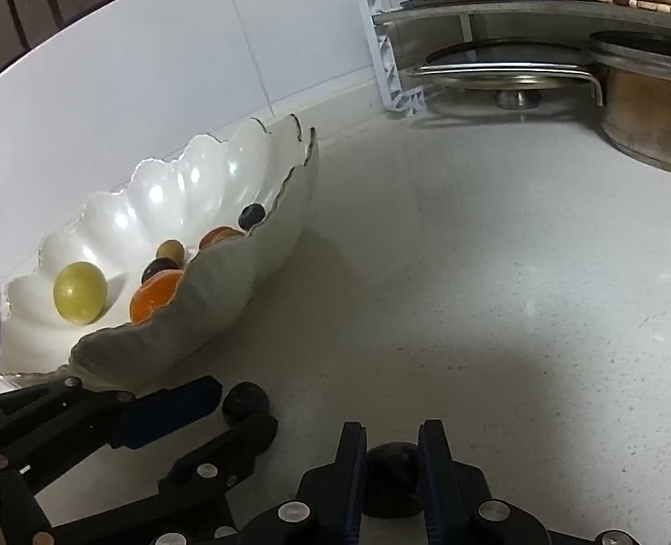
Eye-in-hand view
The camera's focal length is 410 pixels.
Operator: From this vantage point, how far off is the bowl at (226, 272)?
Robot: 178 mm
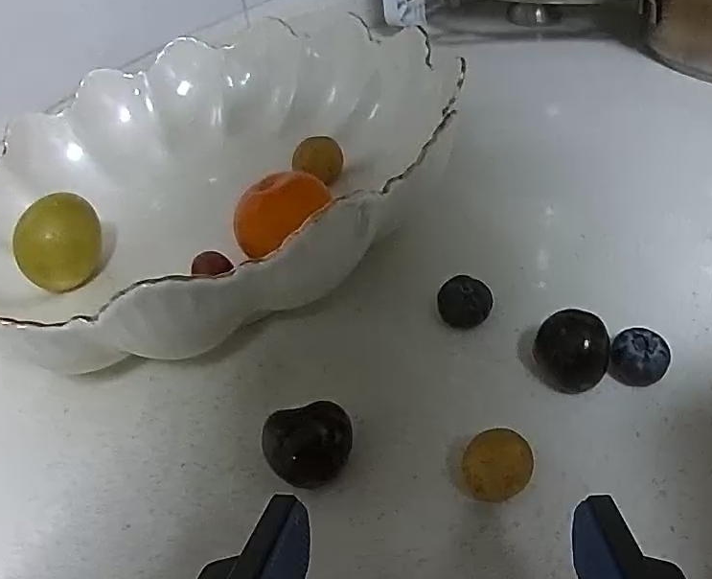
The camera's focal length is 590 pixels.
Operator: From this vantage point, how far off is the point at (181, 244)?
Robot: 297 mm
